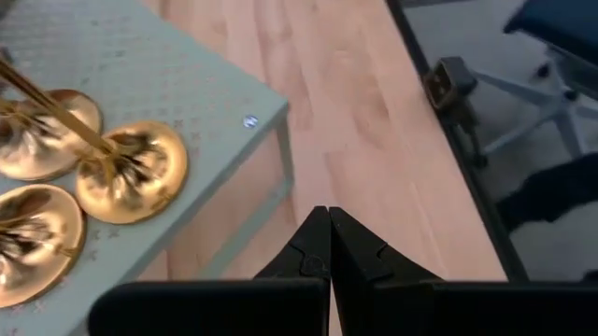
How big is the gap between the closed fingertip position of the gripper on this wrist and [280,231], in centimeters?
22.3

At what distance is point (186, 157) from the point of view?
184 millimetres

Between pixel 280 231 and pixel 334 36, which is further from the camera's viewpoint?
pixel 334 36

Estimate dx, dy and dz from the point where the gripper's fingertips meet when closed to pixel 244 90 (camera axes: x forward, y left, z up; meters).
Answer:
(0.099, 0.050, 0.075)

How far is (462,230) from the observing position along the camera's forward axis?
1.074 feet

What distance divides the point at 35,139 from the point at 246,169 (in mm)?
198

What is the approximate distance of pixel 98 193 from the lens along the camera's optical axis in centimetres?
17.1

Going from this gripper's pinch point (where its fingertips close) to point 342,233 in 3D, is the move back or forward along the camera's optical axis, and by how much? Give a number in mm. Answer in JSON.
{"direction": "back", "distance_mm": 28}

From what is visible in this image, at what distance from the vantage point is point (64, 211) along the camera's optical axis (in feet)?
0.554

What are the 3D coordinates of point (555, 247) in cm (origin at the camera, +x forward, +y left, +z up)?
(36.9, -31.3, -9.5)

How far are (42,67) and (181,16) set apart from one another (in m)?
0.279

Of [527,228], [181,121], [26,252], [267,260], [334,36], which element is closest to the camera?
[26,252]

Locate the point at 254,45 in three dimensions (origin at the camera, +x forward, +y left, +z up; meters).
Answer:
(0.429, 0.067, 0.179)

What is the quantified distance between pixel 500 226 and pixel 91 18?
1.435 feet

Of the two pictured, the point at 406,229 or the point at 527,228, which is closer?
the point at 406,229

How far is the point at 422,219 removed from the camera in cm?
33.1

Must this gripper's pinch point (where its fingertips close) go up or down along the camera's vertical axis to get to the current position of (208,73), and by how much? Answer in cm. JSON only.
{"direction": "up", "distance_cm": 8.9}

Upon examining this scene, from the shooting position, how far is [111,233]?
0.560ft

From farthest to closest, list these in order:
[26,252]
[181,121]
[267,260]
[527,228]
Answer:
[527,228] > [267,260] > [181,121] > [26,252]

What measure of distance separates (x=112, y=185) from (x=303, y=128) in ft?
0.791

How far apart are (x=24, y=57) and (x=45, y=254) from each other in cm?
16.2

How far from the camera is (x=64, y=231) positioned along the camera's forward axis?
164 millimetres

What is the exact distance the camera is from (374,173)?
1.158 feet

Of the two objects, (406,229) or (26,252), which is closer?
(26,252)

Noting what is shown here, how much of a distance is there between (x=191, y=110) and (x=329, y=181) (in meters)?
0.188

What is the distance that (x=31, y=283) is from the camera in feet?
0.506

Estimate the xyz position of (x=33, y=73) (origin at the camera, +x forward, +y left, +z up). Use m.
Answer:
(0.219, 0.196, 0.072)
